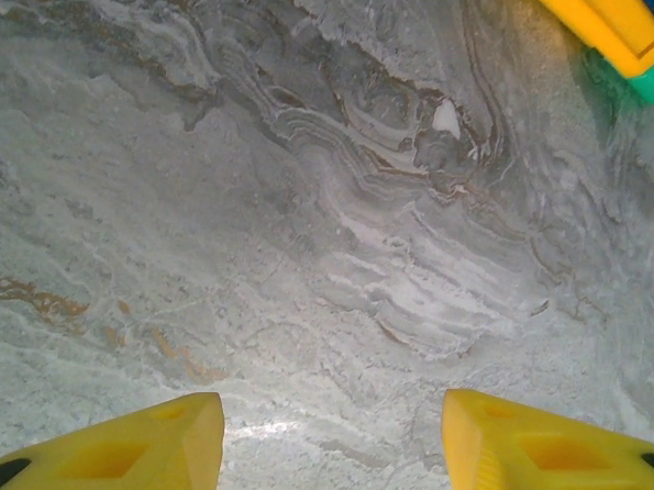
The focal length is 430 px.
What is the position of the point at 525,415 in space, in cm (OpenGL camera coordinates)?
(3.5, -3.0, -7.5)

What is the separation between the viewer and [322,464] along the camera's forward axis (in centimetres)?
18.6

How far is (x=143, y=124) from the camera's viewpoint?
13.8 cm

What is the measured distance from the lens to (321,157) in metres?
0.18

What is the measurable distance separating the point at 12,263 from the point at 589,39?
303 mm

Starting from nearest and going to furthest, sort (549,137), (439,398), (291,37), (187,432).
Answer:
(187,432), (291,37), (439,398), (549,137)

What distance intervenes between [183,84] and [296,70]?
1.82 inches

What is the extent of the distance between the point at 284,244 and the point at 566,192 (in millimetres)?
227

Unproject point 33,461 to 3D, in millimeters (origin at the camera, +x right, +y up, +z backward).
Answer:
(-43, -32, -62)

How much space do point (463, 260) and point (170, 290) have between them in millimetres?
157

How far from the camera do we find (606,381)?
35.4 cm

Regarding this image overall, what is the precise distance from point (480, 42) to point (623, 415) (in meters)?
0.35

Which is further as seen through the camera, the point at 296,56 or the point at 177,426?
the point at 296,56

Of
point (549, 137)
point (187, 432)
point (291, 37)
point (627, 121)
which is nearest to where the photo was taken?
point (187, 432)

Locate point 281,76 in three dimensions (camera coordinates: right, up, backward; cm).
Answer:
(-1.7, 6.5, -16.6)

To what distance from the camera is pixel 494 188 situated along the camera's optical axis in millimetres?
249

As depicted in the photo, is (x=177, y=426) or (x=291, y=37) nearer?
(x=177, y=426)

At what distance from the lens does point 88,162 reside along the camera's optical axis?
0.13m

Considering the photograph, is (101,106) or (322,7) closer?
(101,106)

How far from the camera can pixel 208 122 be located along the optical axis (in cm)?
15.0

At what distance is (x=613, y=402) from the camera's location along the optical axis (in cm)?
36.6

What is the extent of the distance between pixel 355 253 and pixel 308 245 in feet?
0.08

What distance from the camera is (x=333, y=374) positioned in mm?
187
